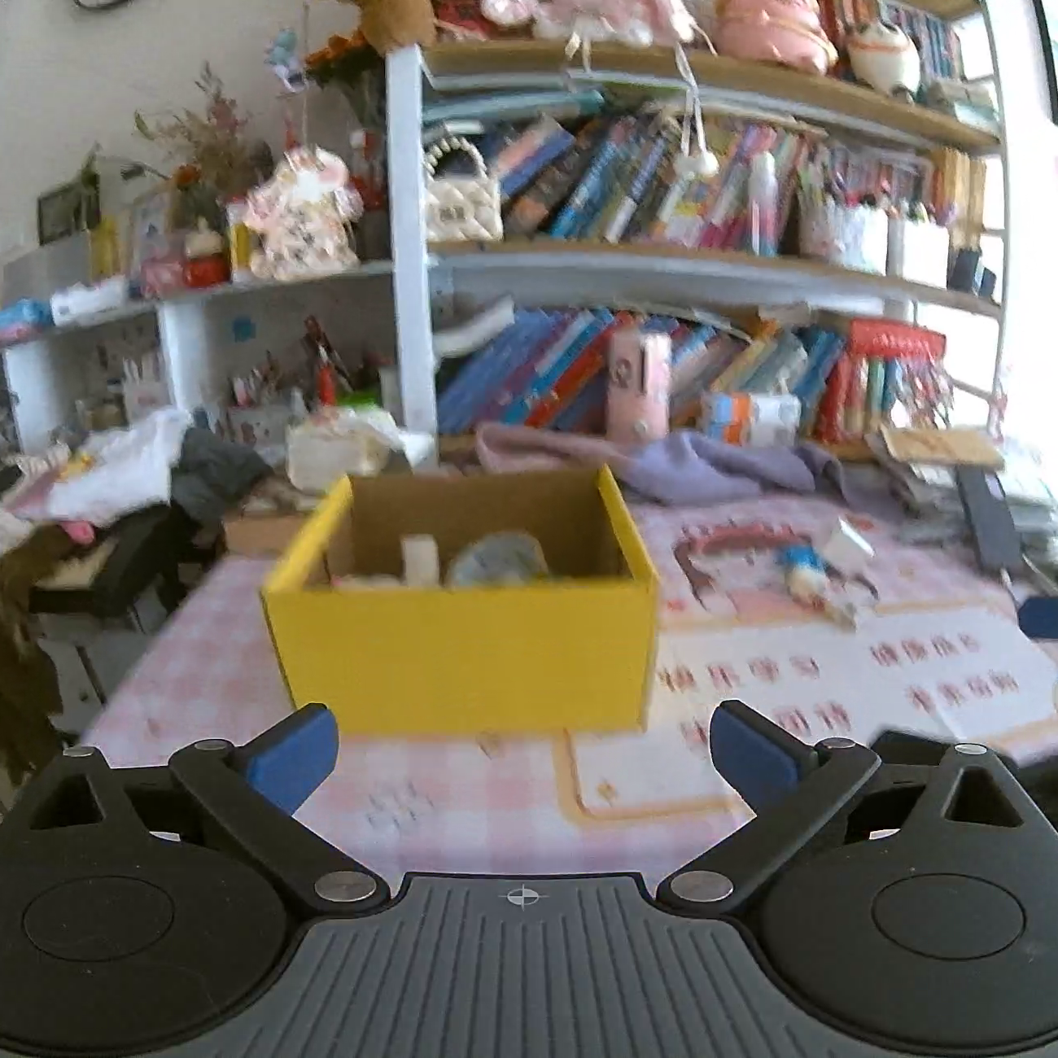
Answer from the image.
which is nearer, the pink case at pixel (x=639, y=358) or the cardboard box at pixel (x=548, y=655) the cardboard box
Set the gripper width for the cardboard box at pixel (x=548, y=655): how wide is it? 23.5 cm
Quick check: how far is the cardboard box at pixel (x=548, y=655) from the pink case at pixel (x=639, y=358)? 52.7 cm
